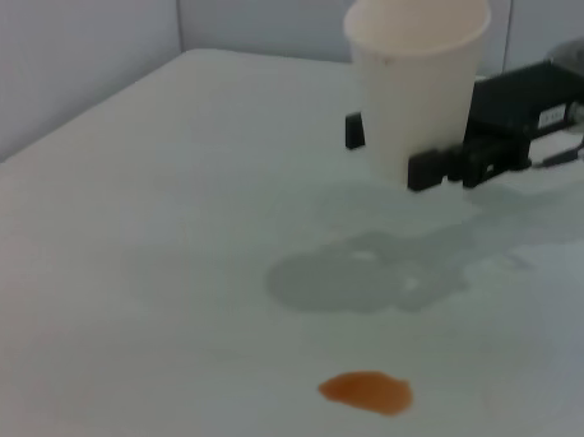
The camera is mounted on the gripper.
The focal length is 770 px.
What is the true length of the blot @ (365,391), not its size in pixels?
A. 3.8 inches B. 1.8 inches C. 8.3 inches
B
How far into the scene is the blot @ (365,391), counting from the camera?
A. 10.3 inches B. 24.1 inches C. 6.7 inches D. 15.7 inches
D
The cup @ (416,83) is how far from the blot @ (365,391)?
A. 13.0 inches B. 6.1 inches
B
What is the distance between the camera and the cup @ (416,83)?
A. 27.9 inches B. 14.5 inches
B
